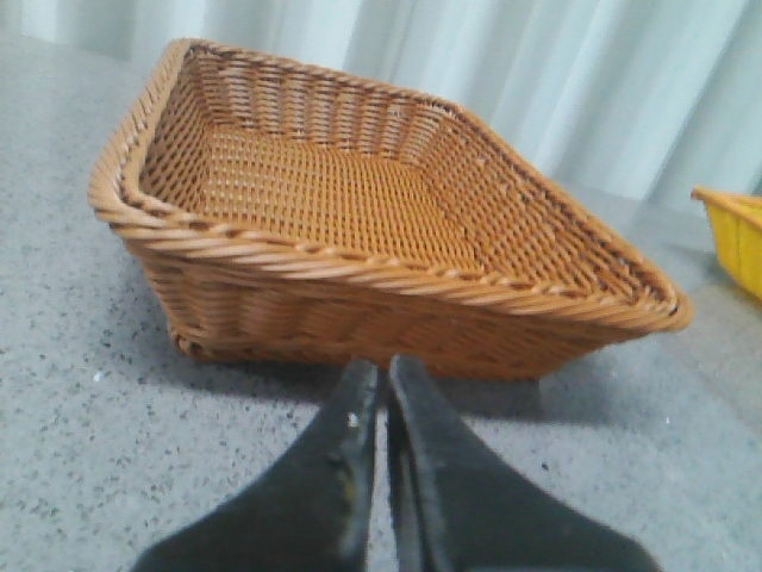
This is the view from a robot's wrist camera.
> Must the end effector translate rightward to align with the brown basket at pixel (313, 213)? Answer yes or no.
no
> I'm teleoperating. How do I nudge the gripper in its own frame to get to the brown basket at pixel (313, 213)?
left 3.7 cm, down 2.4 cm, forward 24.4 cm
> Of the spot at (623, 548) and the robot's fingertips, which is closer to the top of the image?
the robot's fingertips
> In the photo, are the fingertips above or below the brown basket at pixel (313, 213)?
below
